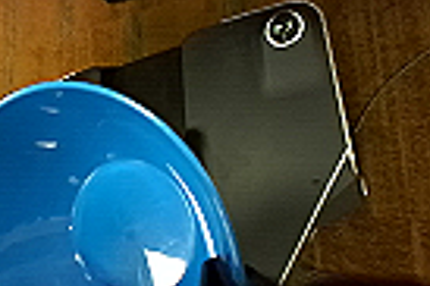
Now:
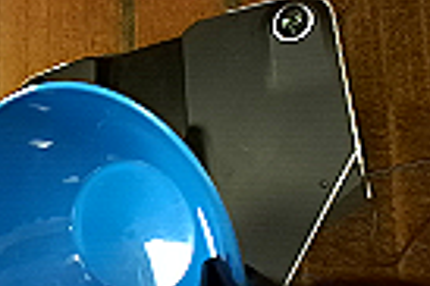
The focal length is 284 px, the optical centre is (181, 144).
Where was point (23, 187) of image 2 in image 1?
moved
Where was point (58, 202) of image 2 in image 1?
moved
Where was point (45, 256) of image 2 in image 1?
moved
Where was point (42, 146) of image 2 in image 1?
moved
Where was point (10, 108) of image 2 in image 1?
on the gripper
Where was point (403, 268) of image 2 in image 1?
out of view
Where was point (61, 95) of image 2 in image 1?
on the gripper
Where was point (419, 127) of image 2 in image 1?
out of view
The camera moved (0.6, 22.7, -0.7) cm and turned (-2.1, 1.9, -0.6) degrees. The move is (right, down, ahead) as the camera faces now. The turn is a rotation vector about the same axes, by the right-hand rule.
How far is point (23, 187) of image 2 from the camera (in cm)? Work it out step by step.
Same point in image 1: it moved, so can't triangulate
Estimated depth ≈ 16.7 cm
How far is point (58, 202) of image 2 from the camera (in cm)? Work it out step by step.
Same point in image 1: it moved, so can't triangulate
Estimated depth ≈ 18.0 cm
